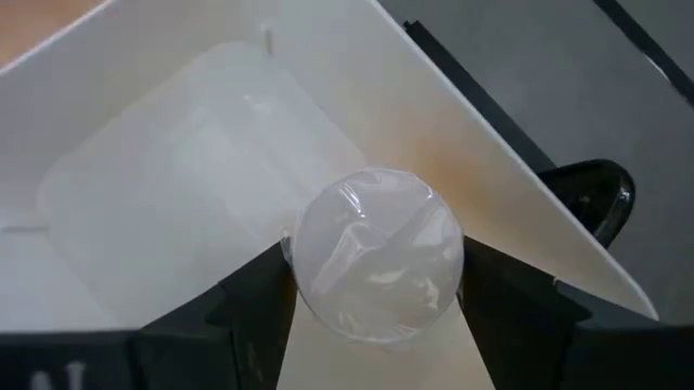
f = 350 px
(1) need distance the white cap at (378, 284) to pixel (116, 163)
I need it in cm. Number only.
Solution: 13.5
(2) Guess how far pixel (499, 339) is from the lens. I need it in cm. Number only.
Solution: 7.9
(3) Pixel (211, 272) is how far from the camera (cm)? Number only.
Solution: 15.6
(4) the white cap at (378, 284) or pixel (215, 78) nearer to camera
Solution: white cap at (378, 284)
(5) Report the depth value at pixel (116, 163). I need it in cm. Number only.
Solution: 15.6
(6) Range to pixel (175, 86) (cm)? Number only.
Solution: 16.3
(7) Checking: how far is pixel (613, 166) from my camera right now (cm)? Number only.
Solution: 15.5
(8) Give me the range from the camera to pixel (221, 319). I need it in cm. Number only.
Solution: 6.1
